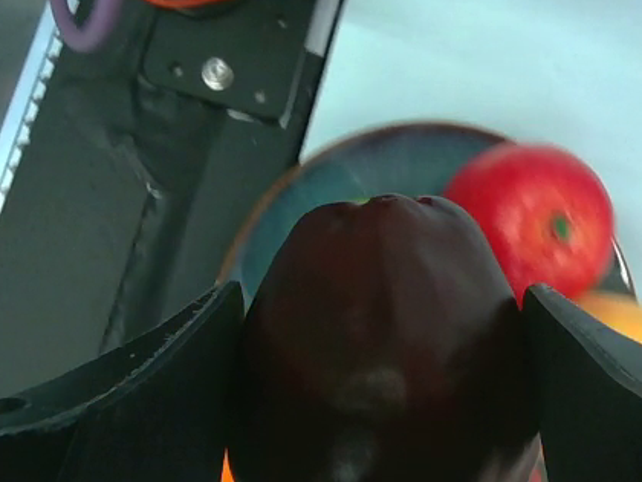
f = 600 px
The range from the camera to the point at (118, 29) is 30cm.
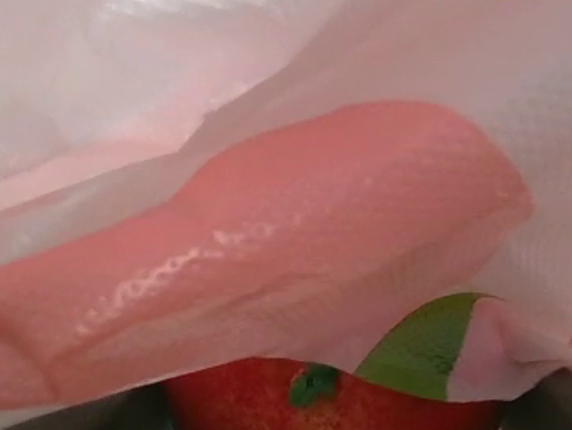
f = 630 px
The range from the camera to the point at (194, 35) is 18cm.
